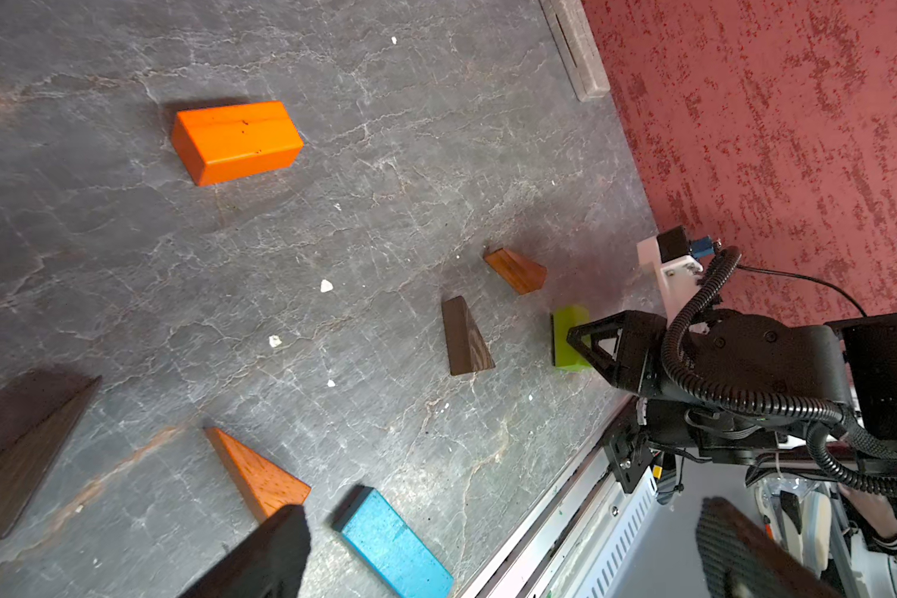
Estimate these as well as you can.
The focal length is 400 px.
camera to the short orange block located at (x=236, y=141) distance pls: Its depth is about 23.5 centimetres.
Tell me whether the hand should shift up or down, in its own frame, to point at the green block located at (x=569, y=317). To aim directly at the green block located at (x=569, y=317), the end effector must shift, in its own frame, down.
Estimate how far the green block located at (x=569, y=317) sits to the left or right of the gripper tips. Roughly 7.2 centimetres to the right.
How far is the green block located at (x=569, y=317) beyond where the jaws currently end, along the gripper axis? The green block located at (x=569, y=317) is 31.6 centimetres ahead.
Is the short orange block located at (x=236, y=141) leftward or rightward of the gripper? Left, no doubt.
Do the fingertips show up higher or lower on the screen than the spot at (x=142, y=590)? The fingertips are higher in the photo.
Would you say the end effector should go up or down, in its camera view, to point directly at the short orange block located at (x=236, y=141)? Looks like up.
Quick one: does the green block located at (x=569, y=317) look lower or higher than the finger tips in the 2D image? The green block located at (x=569, y=317) is higher in the 2D image.
